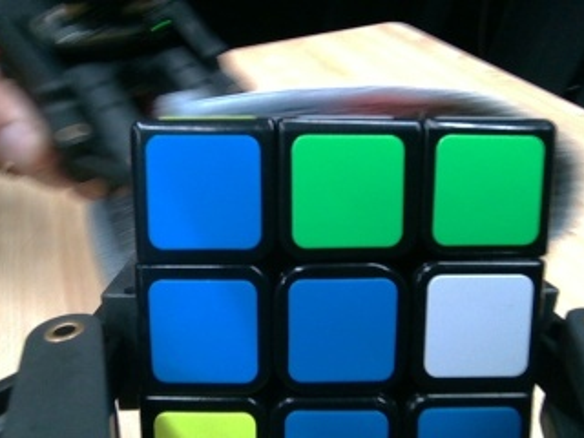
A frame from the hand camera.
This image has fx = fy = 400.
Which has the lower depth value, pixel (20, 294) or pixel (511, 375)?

pixel (511, 375)

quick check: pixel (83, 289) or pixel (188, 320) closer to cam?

pixel (188, 320)

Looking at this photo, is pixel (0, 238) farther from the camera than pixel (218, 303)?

yes

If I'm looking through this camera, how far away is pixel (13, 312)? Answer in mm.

229

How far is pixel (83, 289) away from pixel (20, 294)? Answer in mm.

38

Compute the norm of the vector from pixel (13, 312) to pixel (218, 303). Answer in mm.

227

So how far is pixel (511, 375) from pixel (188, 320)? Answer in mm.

57

